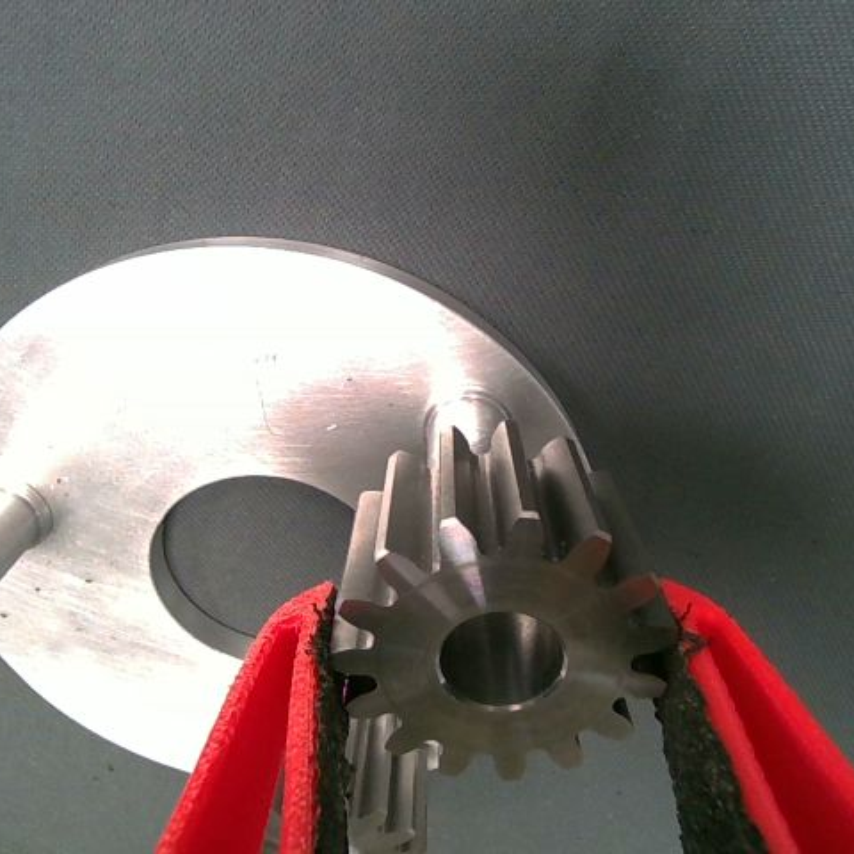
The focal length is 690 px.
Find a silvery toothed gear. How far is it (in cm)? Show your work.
Position in the image: (507, 636)
Edge pixels: (397, 452), (567, 765)
Apparent size = √((567 − 397)² + (765 − 452)²) = 356 px
Real size ≈ 4.7 cm
Distance = focal length × real size / apparent size = 690 × 4.7 / 356 = 9.1 cm
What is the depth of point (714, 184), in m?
0.11
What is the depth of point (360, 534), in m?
0.09
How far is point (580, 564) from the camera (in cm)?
7.6
